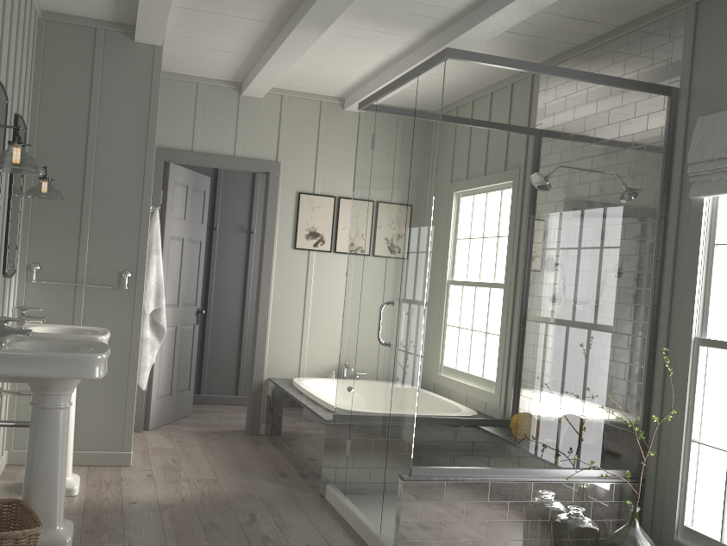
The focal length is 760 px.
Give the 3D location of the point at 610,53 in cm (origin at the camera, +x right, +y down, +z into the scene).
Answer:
(135, -121, 430)

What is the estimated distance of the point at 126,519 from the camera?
3.78 m

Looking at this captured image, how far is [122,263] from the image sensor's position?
475 cm

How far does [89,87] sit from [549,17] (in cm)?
275

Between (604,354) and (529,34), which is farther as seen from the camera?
(529,34)

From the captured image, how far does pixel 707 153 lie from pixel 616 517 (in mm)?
1737

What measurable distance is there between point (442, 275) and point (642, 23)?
1.80m

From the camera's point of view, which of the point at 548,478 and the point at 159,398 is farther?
the point at 159,398

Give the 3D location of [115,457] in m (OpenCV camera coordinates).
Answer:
(-1.57, 1.17, 4.74)

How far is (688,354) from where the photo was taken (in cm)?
353

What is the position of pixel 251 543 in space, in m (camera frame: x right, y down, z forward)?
(-0.54, 1.30, 3.62)

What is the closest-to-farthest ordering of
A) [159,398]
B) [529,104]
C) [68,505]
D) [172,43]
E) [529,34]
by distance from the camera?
[529,104] < [68,505] < [529,34] < [172,43] < [159,398]

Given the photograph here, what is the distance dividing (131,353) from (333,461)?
1458 millimetres

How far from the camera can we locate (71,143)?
15.2 feet

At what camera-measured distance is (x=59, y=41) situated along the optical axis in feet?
15.1

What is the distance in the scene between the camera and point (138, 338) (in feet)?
15.7

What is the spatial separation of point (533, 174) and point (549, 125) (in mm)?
242

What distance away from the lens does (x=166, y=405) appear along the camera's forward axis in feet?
20.1

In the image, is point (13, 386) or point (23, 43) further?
point (13, 386)

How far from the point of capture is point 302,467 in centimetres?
493

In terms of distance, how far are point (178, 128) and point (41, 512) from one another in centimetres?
336

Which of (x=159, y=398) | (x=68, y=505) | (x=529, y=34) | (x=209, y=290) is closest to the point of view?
(x=68, y=505)

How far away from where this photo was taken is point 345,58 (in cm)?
515
